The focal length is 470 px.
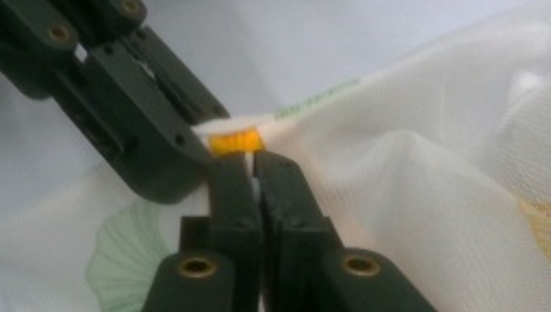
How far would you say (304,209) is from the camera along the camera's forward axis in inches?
3.27

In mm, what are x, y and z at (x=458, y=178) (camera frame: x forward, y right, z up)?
(169, 61, -8)

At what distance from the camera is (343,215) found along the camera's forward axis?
16.0 centimetres

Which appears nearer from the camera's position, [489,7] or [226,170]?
[226,170]

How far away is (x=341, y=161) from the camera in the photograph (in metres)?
0.17

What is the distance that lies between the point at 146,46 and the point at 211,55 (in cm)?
9.2

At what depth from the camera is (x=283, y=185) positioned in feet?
0.30

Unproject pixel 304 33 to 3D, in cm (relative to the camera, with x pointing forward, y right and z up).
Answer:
(21.6, 1.2, 5.5)

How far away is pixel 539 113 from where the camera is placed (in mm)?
181

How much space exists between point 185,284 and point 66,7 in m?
0.09

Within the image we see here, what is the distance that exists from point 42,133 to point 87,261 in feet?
0.23

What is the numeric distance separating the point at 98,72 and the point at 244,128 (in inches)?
1.43

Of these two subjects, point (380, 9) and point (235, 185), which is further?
point (380, 9)

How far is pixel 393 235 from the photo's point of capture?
15.5cm

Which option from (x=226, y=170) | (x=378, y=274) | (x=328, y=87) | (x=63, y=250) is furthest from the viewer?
(x=328, y=87)

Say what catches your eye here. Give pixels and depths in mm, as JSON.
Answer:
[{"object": "orange zip", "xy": [233, 141], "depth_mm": 101}]

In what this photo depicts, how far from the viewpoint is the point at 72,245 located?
15.9cm

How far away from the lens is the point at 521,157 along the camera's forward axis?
0.17 meters
